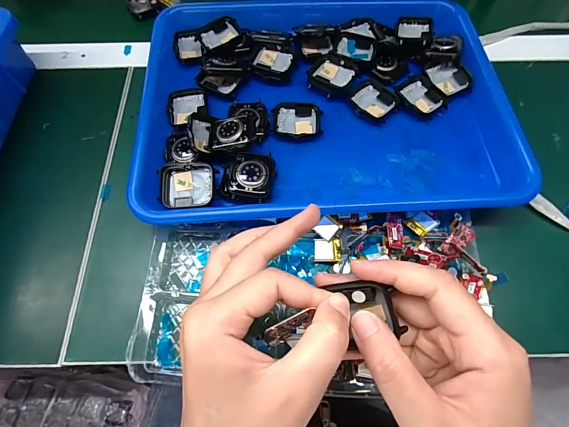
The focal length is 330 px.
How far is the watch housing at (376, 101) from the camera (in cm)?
31.2
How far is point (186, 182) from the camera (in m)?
0.26
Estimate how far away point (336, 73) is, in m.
0.31
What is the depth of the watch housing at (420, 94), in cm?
31.2
